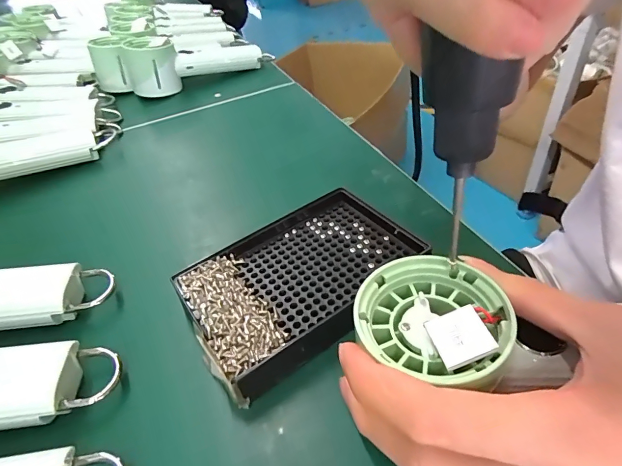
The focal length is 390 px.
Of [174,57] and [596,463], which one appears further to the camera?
[174,57]

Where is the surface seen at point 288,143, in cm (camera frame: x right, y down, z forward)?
(-2.3, -9.3, 40.9)

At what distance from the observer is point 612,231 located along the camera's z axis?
268mm

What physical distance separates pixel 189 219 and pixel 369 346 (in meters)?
0.224

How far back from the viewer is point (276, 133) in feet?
1.419

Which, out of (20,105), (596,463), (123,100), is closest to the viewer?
(596,463)

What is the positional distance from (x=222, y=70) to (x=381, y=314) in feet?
1.574

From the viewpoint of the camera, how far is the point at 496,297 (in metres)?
0.165

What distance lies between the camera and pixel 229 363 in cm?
19.7

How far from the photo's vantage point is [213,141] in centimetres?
43.0

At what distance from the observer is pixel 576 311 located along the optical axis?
149 mm

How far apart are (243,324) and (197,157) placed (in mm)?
245

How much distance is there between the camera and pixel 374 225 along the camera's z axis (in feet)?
0.895

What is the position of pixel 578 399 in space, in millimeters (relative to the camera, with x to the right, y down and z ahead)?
(82, 51, 120)

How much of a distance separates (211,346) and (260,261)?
7.0cm

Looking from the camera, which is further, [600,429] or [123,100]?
[123,100]

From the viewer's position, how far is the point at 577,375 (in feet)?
0.435

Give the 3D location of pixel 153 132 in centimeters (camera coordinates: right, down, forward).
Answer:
(-18.3, -11.7, 45.9)

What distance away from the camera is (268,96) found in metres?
0.495

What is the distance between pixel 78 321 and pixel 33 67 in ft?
1.629

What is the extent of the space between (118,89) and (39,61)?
0.485 feet

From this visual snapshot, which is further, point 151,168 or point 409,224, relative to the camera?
point 151,168

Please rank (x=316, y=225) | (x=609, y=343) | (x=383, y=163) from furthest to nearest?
(x=383, y=163), (x=316, y=225), (x=609, y=343)
